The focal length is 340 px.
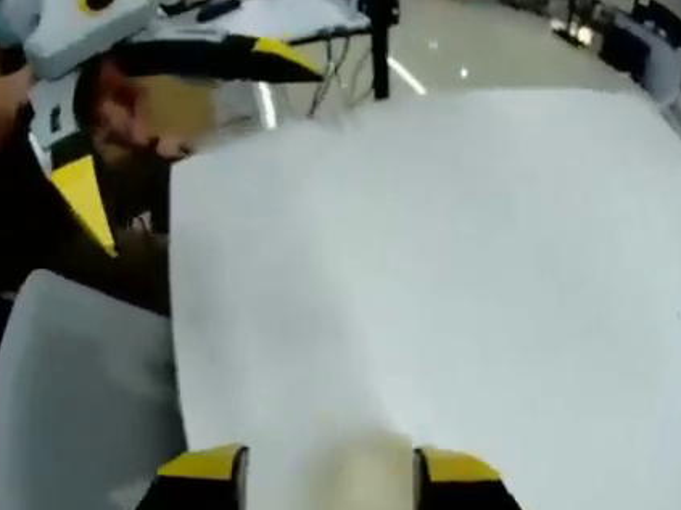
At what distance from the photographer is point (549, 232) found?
14.09 inches

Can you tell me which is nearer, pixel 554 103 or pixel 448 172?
pixel 448 172

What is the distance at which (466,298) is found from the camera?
31.8 cm

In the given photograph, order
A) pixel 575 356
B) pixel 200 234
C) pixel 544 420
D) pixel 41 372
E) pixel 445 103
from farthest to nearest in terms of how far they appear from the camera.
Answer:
pixel 445 103
pixel 200 234
pixel 575 356
pixel 544 420
pixel 41 372

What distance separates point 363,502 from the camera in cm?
21.9

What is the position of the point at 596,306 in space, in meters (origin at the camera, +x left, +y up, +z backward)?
(-0.287, -0.046, -0.300)

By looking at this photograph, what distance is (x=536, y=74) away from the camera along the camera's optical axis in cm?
233.8

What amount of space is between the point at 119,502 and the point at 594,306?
515 mm

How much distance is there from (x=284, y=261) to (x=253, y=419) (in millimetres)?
165

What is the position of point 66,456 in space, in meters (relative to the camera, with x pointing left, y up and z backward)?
(0.221, -0.153, -0.171)

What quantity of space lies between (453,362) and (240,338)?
200 millimetres

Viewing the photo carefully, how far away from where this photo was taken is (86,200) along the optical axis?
10.8 centimetres

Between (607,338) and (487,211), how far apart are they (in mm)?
205

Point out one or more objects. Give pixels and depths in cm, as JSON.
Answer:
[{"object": "paper cup", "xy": [363, 494], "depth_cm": 22.3}, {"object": "white chair", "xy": [84, 407], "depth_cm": 20.8}]

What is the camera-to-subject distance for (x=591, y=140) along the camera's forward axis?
472 mm

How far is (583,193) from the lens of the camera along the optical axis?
0.40 m

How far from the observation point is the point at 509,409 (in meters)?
0.25

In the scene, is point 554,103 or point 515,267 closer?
point 515,267
